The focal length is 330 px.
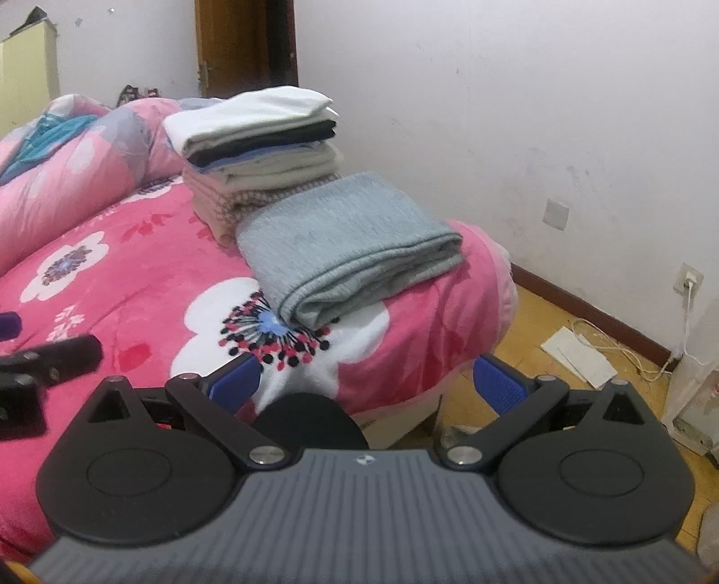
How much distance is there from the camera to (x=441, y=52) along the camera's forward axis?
107.1 centimetres

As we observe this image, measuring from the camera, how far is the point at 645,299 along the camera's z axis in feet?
2.674

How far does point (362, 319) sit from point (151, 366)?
0.802 feet

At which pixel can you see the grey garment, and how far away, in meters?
[355,249], 0.391 meters

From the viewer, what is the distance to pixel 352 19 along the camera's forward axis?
1324 mm

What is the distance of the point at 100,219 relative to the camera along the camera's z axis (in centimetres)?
68.7

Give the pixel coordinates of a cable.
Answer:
(629, 350)

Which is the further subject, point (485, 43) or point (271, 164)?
point (485, 43)

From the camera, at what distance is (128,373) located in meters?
0.290

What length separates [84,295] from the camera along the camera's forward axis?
1.398 feet

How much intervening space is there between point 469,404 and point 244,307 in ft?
2.289

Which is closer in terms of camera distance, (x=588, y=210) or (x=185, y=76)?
(x=588, y=210)

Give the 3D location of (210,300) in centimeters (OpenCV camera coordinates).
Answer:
(-19.8, 3.0, 39.9)

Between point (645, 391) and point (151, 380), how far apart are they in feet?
4.052

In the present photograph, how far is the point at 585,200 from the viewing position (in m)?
0.890

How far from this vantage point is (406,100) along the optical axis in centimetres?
131.5

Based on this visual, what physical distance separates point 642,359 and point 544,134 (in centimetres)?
84.0

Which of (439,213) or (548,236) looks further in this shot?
(439,213)

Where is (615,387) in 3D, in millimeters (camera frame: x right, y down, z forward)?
(71, 32, 73)
